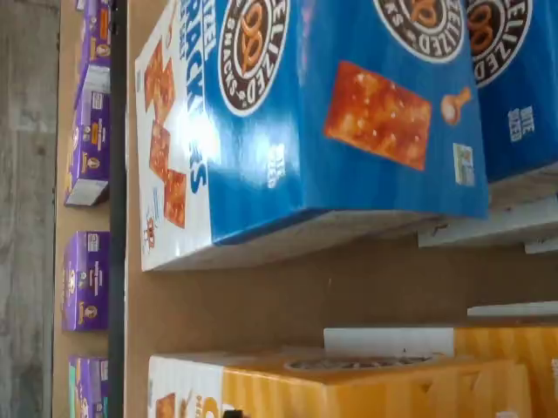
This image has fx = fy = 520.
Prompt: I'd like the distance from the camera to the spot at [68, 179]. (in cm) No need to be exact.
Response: 86 cm

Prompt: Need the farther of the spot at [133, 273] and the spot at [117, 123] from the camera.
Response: The spot at [117, 123]

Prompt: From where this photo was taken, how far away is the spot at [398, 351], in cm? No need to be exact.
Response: 30 cm

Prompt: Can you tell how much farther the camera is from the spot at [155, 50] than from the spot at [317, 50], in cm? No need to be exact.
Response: 15 cm

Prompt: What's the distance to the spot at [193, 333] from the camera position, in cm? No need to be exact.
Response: 34 cm

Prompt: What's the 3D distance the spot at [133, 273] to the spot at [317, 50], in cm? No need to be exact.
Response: 22 cm

